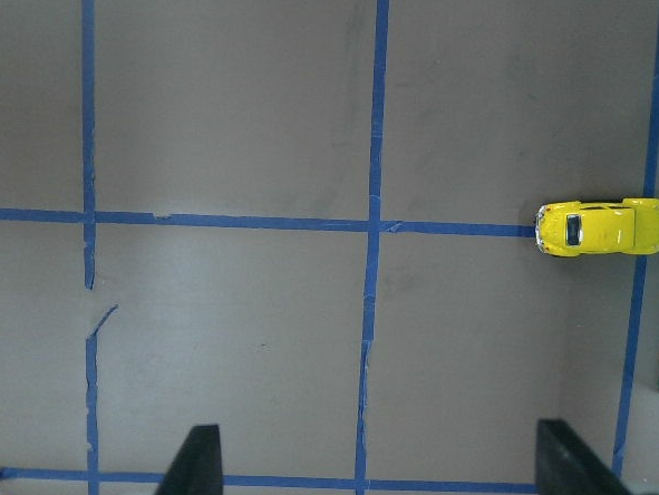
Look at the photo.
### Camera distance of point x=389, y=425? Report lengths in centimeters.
47.2 centimeters

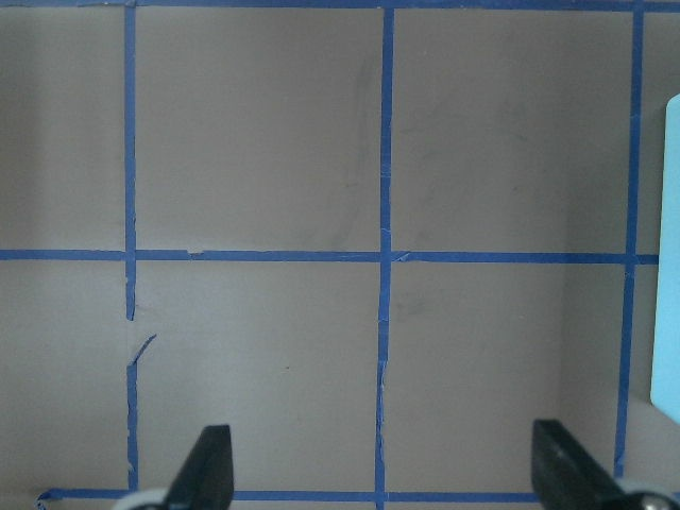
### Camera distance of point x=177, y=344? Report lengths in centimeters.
48.1 centimeters

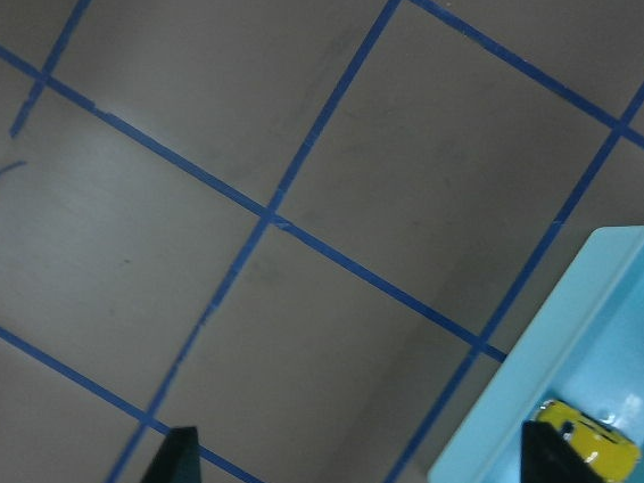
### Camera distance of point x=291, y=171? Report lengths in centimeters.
49.7 centimeters

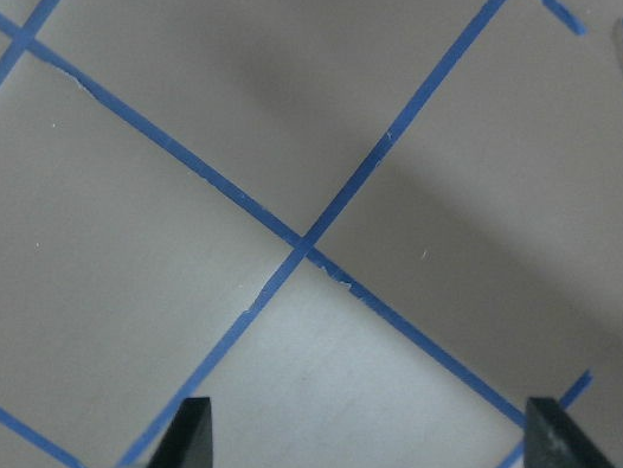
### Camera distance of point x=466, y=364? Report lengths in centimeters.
46.5 centimeters

